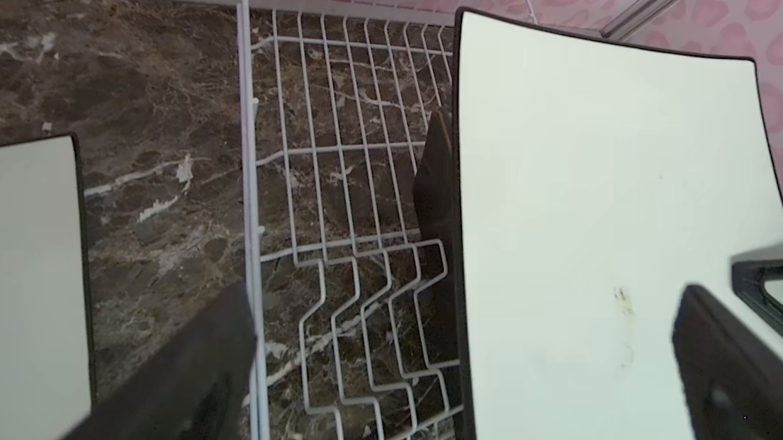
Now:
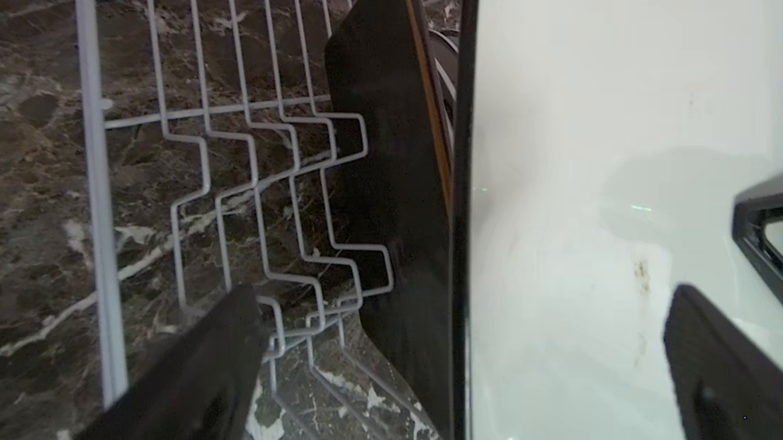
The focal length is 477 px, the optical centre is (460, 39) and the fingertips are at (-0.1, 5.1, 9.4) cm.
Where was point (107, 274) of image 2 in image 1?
[259, 378]
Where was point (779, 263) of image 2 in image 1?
out of view
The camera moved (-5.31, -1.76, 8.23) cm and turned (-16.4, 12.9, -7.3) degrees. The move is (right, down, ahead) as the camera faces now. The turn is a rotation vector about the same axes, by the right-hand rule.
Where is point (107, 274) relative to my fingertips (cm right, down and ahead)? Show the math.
In image 1: (259, 378)
Lens distortion: small, but non-square pixels can throw off triangulation
Estimated depth ≈ 18.0 cm
Right of the camera ≈ -13.3 cm
Down from the camera ≈ 8.3 cm
From the fingertips = (right, down, depth) − fingertips = (-13.3, 8.3, 18.0) − (-0.1, 5.1, 9.4) = (-13.2, 3.2, 8.6) cm
If I closed now, would that point be between the fingertips? no
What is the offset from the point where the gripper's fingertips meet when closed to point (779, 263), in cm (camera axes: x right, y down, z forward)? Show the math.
In image 1: out of view, so can't triangulate
Estimated depth ≈ 21.8 cm
Right of the camera ≈ 14.7 cm
Down from the camera ≈ 9.6 cm
From the fingertips = (right, down, depth) − fingertips = (14.7, 9.6, 21.8) − (-0.1, 5.1, 9.4) = (14.8, 4.5, 12.4) cm
If I closed now, would that point be between the fingertips? no
